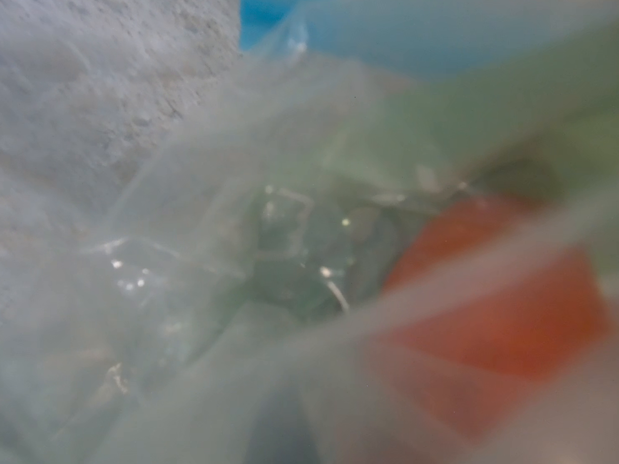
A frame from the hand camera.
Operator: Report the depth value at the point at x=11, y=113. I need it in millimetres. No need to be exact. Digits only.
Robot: 68
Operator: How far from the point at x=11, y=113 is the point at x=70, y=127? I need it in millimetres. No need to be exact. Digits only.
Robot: 14
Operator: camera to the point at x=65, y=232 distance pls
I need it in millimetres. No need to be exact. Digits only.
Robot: 74
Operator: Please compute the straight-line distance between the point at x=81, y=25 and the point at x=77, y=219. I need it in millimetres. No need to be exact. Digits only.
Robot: 51
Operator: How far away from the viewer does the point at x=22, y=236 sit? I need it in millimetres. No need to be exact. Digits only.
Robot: 70
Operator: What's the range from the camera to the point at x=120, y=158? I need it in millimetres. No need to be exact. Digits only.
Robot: 78
